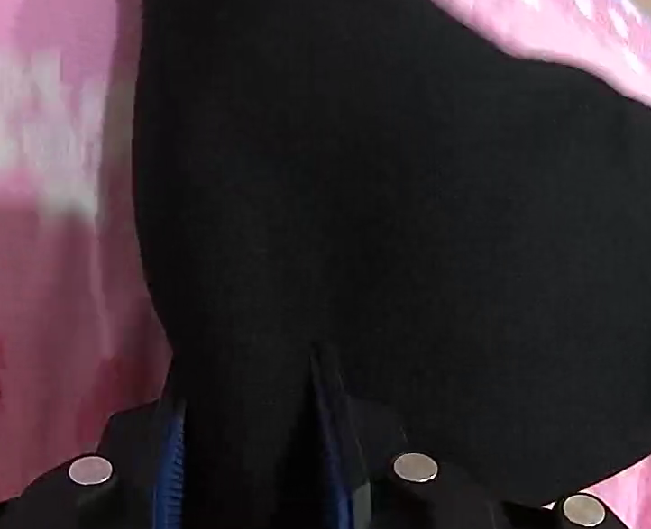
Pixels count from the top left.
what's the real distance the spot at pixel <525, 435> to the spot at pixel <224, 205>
4.7 inches
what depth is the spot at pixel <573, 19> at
17.3 inches
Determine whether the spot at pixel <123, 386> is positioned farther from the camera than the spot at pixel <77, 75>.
nope
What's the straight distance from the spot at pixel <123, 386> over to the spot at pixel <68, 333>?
0.8 inches
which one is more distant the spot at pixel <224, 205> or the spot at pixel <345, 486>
the spot at pixel <224, 205>
